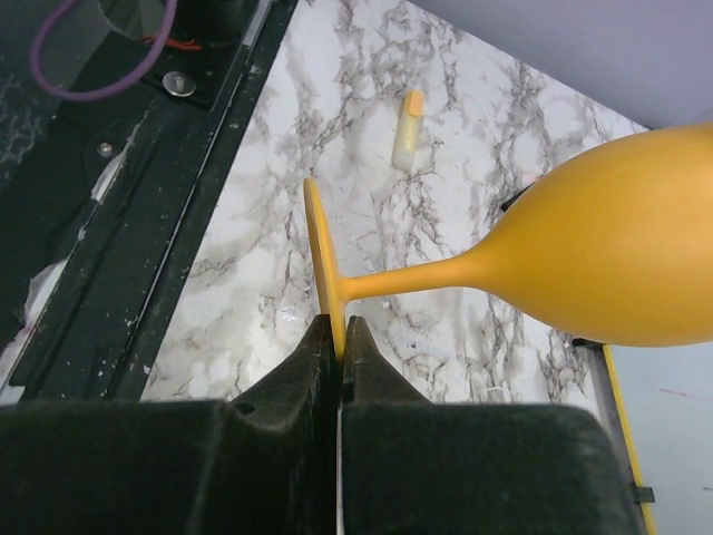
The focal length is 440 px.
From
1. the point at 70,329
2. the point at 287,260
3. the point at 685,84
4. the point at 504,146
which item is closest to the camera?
the point at 70,329

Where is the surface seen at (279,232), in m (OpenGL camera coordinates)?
(-0.075, 0.036, -0.407)

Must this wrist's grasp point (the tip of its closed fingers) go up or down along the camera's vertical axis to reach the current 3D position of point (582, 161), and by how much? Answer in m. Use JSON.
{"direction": "up", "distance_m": 0.056}

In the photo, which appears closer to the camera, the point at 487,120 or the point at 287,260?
the point at 287,260

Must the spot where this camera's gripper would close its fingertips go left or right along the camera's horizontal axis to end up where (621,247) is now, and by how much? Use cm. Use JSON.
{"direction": "right", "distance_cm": 8.2}

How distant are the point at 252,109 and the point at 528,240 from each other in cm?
39.0

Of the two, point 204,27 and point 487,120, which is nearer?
point 204,27

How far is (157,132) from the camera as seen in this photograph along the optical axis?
400 mm

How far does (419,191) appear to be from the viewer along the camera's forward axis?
494 mm

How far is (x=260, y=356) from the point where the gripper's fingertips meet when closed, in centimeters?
22.5

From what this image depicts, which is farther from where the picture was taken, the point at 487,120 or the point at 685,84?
the point at 685,84

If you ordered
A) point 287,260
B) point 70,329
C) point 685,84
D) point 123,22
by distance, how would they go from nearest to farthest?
point 70,329 → point 287,260 → point 123,22 → point 685,84

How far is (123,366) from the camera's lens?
0.316m

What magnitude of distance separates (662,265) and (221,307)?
0.311 metres

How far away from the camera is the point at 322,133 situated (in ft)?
1.556

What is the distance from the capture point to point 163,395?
0.318 m

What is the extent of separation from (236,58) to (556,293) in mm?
454

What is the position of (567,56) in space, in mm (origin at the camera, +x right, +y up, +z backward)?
(345, 356, -717)

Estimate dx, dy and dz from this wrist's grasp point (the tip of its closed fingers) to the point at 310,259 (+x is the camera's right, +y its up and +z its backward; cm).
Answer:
(-4.0, 3.0, -25.8)

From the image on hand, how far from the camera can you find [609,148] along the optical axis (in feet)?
0.470

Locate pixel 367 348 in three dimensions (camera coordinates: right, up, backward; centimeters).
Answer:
(0.2, -1.9, -10.9)

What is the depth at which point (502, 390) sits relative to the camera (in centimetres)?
43.0

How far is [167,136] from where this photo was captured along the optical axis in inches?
15.83

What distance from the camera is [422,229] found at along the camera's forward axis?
1.552ft

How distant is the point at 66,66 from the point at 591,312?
46.5 centimetres

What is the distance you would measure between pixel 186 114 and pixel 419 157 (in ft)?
0.842

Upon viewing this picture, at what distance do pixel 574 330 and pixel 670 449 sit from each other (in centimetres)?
37.5
